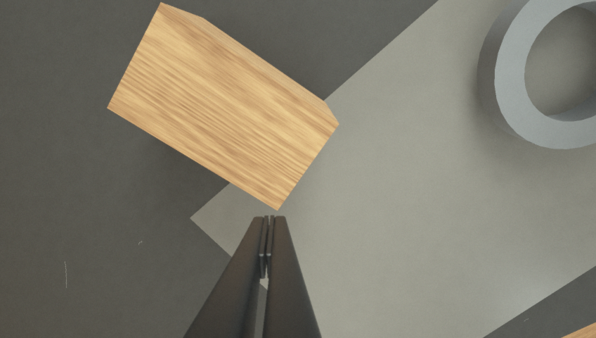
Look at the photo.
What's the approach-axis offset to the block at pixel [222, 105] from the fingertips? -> 4.5 centimetres.
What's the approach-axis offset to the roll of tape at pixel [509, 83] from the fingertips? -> 10.3 centimetres.
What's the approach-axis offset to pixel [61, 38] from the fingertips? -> 13.0 centimetres.
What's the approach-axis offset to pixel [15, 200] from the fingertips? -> 13.3 centimetres.
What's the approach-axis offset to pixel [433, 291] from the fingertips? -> 13.0 centimetres.
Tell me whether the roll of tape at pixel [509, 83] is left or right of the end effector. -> Right.
